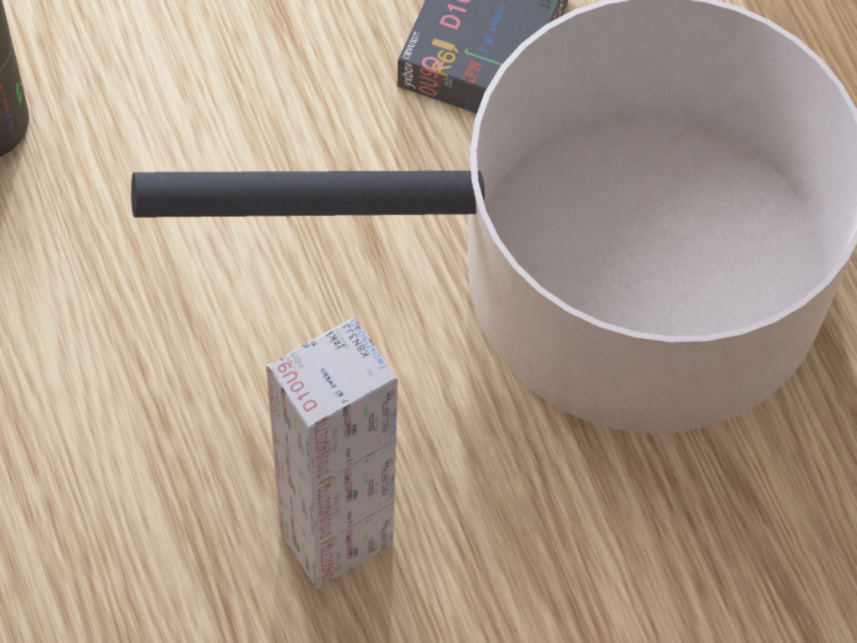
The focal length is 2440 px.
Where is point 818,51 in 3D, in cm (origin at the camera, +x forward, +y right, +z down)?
(239.9, 38.3, -26.5)

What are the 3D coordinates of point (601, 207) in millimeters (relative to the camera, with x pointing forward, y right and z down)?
(1327, 94, -62)

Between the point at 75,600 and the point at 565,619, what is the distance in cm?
24.6

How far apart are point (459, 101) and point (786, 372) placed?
23.9 centimetres

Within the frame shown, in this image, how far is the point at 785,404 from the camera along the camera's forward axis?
1282 mm

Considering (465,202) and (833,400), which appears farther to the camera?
(833,400)

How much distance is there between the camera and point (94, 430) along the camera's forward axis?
126.6 cm

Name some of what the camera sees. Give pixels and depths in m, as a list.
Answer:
- box (334, 450): 1.090 m

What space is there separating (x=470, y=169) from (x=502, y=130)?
0.252 ft

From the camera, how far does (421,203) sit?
3.936 ft

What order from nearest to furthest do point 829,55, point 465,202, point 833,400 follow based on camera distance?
point 465,202 → point 833,400 → point 829,55

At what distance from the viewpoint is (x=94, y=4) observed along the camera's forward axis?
54.45 inches

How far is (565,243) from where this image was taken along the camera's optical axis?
1.317 m

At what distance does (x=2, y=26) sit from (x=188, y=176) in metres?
0.151

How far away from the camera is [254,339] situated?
129.2cm

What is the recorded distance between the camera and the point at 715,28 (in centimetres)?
127.1

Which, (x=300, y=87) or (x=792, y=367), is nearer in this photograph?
(x=792, y=367)

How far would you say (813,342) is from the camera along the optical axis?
4.259ft
